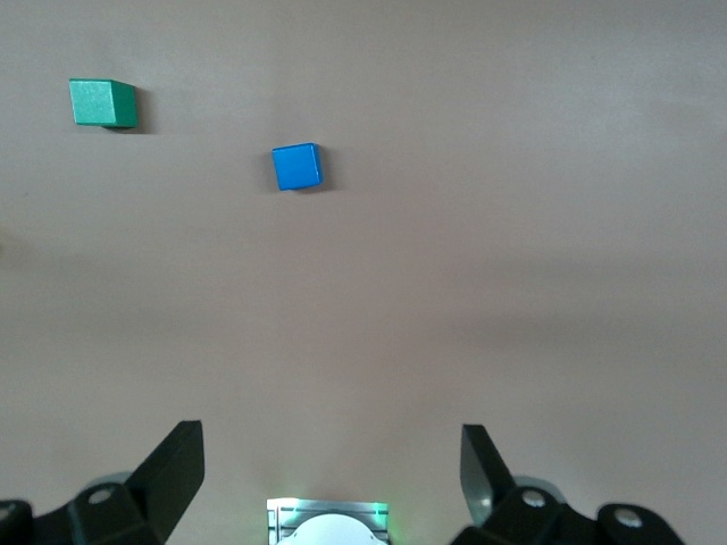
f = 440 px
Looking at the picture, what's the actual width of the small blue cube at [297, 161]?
5.3cm, roughly.
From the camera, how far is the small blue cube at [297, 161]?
That's 51.9cm.
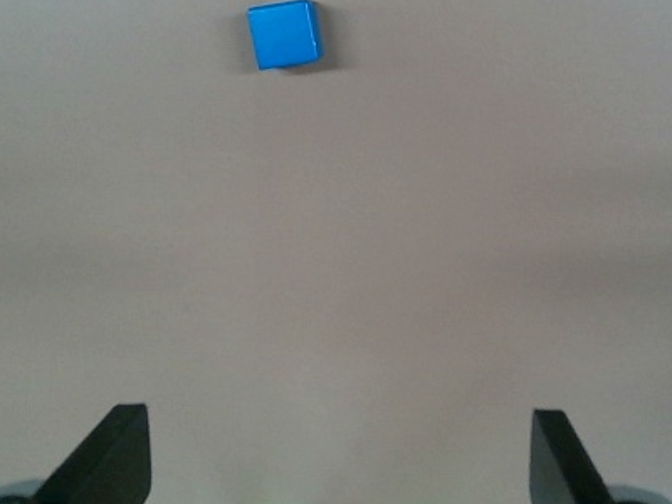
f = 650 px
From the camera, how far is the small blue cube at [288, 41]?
That's 52.3cm.
